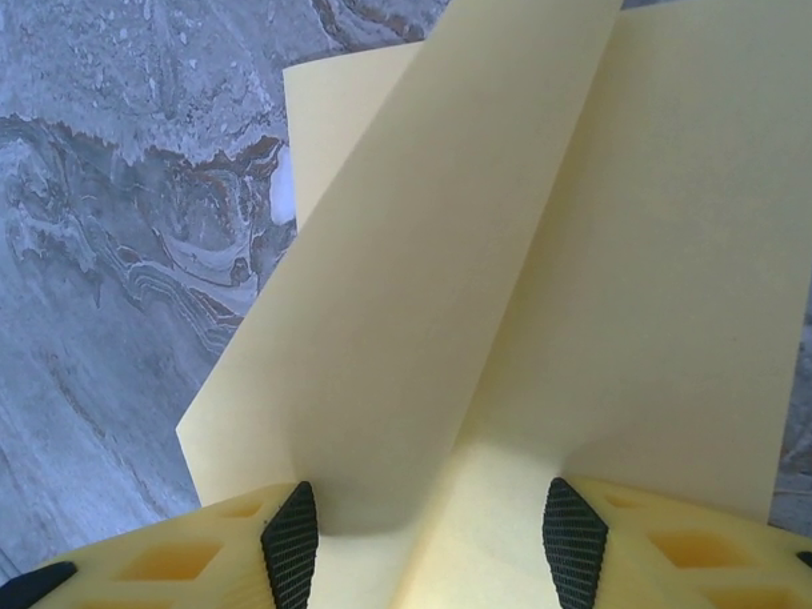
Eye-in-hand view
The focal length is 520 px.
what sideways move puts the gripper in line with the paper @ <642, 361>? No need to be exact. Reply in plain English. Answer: The left-right offset of the paper @ <642, 361> with respect to the end effector is 0.03 metres to the right.
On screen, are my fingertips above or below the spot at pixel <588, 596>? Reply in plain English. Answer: The fingertips appear above the spot at pixel <588, 596> in the image.
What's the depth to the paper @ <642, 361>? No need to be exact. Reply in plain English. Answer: From where the picture was taken, the paper @ <642, 361> is about 0.08 metres away.
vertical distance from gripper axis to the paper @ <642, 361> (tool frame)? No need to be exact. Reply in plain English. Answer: Seen from the wrist camera, the paper @ <642, 361> sits off the gripper axis vertically, at 0.03 metres up.
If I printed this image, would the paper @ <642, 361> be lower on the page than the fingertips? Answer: No.
